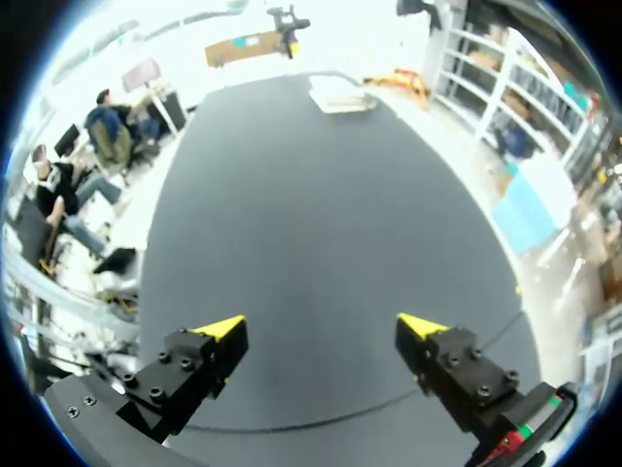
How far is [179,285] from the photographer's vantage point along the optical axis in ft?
0.873

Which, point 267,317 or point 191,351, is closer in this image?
point 191,351

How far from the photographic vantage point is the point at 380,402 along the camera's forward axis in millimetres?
196

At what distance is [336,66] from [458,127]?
1.924 meters

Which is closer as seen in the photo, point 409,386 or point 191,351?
point 191,351

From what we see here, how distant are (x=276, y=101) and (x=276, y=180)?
41.0cm

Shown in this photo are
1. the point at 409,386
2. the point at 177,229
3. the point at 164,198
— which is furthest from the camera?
the point at 164,198

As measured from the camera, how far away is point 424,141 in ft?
1.530

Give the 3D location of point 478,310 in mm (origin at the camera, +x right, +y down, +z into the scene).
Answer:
(256, 111, 251)

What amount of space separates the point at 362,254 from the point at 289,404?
23.2 cm

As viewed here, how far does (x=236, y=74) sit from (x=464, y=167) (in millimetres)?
3041

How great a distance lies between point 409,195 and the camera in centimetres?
36.2

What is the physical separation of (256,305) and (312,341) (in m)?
0.088

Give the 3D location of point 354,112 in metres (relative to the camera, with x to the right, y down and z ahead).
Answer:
(0.100, -0.388, 0.528)

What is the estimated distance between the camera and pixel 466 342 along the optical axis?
0.065 m

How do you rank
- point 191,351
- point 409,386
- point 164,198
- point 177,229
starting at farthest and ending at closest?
point 164,198, point 177,229, point 409,386, point 191,351

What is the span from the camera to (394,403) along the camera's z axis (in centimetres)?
19.4

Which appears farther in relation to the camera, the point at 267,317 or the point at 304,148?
the point at 304,148

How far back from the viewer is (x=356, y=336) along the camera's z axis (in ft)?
0.795

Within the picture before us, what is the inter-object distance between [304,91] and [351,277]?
692 millimetres

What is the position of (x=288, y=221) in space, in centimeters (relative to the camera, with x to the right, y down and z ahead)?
(-5.2, -3.3, 32.6)

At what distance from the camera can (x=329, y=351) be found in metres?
0.232

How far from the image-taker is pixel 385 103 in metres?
0.582
